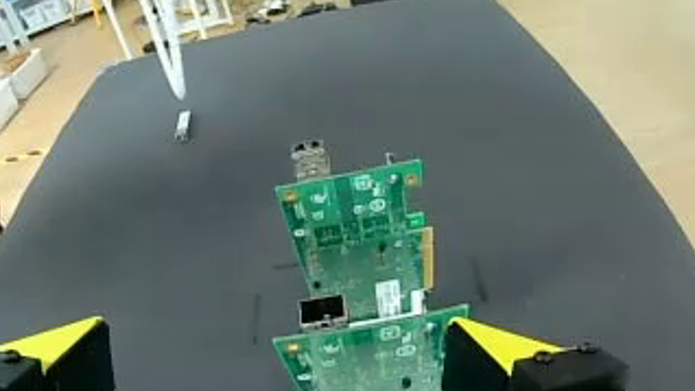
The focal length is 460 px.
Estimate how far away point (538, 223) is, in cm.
32.3
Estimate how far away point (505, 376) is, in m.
0.07
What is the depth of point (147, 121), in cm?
58.7
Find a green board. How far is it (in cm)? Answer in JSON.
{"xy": [363, 250], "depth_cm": 22.8}
